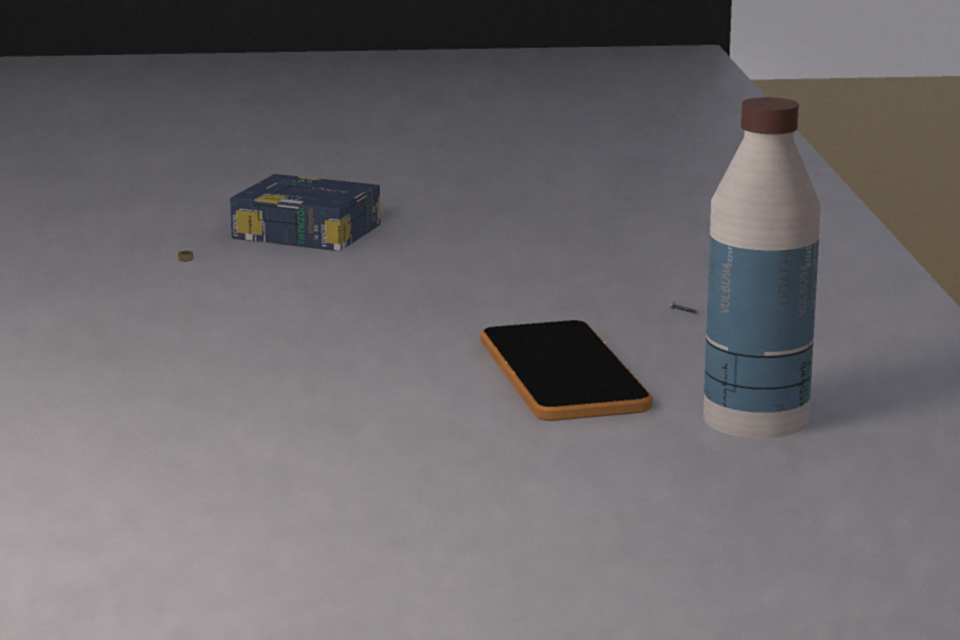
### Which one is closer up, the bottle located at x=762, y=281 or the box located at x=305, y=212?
The bottle

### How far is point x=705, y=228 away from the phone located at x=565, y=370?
About 1.1 feet

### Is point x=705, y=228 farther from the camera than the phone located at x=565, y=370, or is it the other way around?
Point x=705, y=228

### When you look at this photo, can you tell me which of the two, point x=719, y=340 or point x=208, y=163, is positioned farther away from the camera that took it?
Point x=208, y=163

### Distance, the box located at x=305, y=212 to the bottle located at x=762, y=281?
About 1.5 feet

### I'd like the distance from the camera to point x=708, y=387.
About 3.8 feet

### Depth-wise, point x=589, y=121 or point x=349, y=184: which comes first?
Point x=349, y=184

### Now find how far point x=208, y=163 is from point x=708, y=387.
About 2.2 feet

